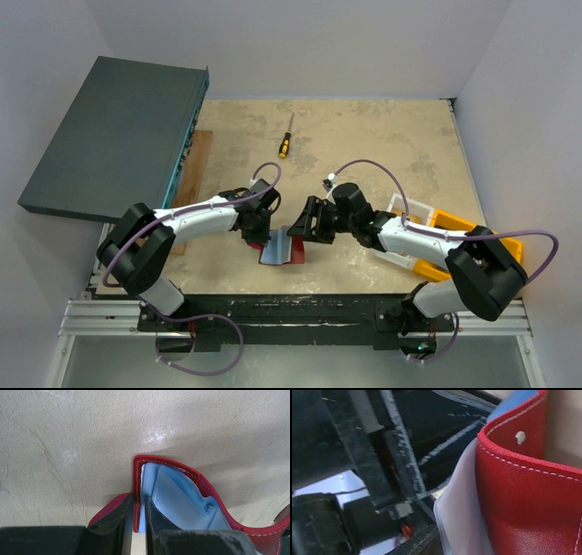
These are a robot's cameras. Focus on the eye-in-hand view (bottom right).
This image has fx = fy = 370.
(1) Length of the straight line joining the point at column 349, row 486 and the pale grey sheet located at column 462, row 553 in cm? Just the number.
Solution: 35.5
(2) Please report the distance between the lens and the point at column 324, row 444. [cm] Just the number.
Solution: 17.7
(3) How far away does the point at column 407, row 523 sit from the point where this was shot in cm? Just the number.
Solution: 47.8
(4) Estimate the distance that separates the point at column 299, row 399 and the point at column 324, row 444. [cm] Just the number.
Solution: 2.1
